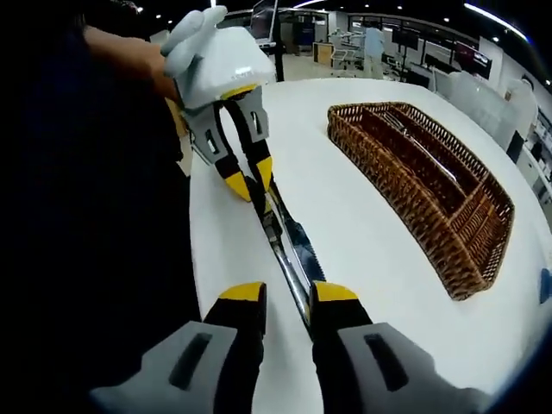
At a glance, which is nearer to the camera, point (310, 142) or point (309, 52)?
point (310, 142)

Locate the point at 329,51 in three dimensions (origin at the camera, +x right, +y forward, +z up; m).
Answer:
(1.053, 3.191, 3.609)

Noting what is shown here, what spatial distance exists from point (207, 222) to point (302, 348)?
17.5 centimetres

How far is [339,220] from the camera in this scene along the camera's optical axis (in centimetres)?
20.5

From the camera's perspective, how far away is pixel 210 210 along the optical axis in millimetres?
220

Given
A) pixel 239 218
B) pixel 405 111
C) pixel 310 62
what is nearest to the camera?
pixel 239 218

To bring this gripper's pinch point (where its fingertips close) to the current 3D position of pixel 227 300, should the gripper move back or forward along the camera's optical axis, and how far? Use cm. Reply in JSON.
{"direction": "back", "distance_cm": 4.4}

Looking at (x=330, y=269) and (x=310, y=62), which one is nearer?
(x=330, y=269)

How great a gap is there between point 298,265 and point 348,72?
4732 mm

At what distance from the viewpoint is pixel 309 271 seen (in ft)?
0.554

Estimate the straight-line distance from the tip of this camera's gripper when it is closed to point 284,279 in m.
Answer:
0.045

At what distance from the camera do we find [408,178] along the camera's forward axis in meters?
0.169

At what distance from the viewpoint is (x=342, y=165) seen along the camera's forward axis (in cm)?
26.2

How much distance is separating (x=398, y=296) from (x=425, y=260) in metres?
0.061

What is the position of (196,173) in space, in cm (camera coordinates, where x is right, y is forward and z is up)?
(-14.5, 26.6, 4.4)

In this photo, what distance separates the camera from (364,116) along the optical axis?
299mm

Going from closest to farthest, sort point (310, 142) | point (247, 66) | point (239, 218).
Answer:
point (247, 66) → point (239, 218) → point (310, 142)

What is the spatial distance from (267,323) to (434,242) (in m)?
0.191

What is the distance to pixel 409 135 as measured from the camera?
11.54 inches

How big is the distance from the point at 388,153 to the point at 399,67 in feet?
16.354

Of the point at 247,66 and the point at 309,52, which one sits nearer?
the point at 247,66

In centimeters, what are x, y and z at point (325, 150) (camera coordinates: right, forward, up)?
(6.4, 28.5, 8.2)

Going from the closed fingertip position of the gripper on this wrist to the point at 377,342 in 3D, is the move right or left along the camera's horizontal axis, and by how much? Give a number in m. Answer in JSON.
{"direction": "right", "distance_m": 0.023}

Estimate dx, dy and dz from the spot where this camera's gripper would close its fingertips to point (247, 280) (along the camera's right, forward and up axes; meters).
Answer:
(-0.050, 0.037, -0.024)

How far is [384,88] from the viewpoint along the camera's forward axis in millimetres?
555

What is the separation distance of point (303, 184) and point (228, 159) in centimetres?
10.4

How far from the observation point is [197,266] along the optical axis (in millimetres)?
173
